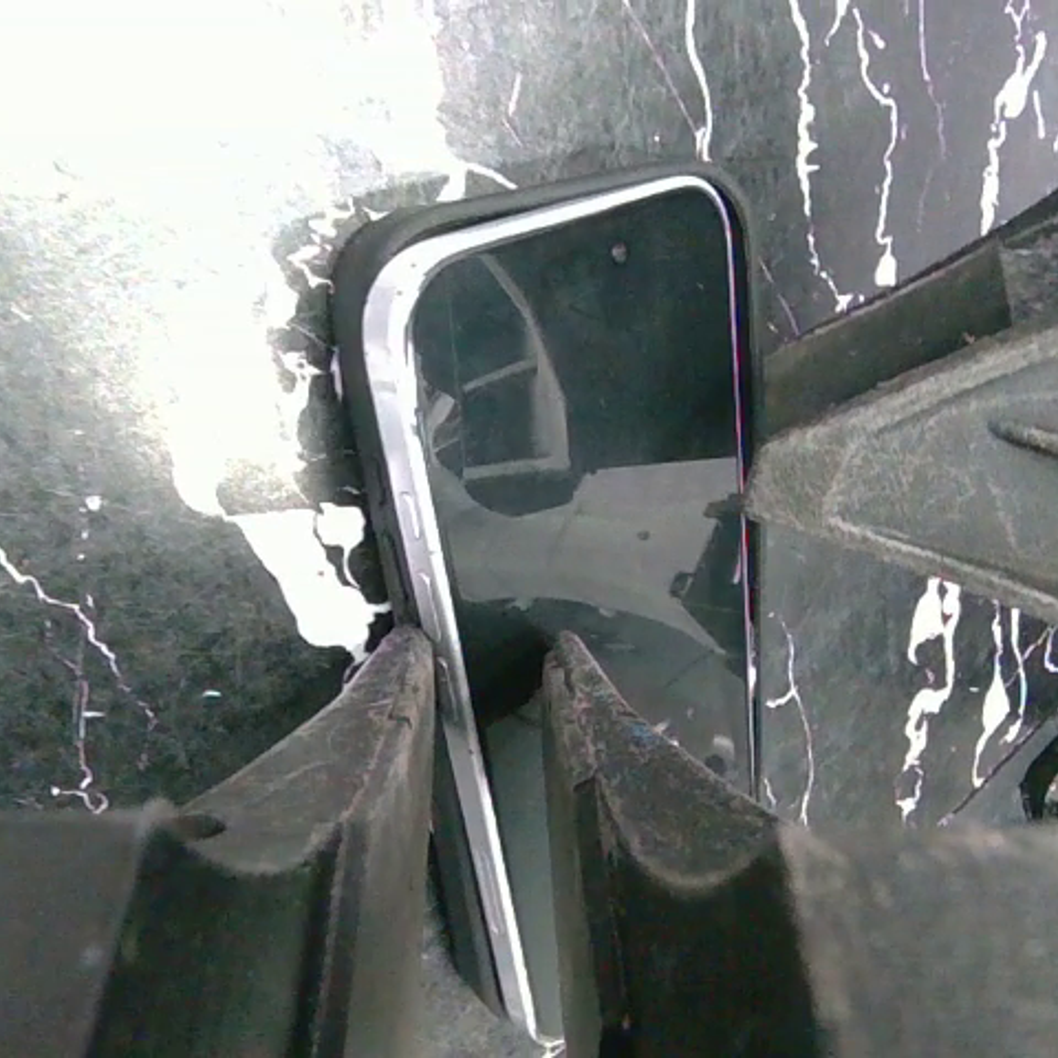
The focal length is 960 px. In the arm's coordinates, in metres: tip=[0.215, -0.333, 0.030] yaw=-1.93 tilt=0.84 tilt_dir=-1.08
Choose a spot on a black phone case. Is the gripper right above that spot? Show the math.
Black phone case: pixel (393, 232)
Going straight down, the gripper lands at: (487, 651)
Error right in the image ≈ -0.011 m
Error up in the image ≈ 0.062 m
Image right, in the arm's axes = (cos(yaw), sin(yaw)) = (cos(-1.93), sin(-1.93)) = (-0.352, -0.936)
Image up, in the arm's axes = (-sin(yaw), cos(yaw)) = (0.936, -0.352)
Move = error right × image right + error up × image up = -0.011 × (-0.352, -0.936) + 0.062 × (0.936, -0.352) = (0.062, -0.012) m
New position = tip + move = (0.215, -0.333) + (0.062, -0.012) = (0.277, -0.345) m
Length of the move = √(0.062² + (-0.012)²) = 0.063 m
Lined up (within 0.02 m)? 0.063 ≥ 0.02, so no
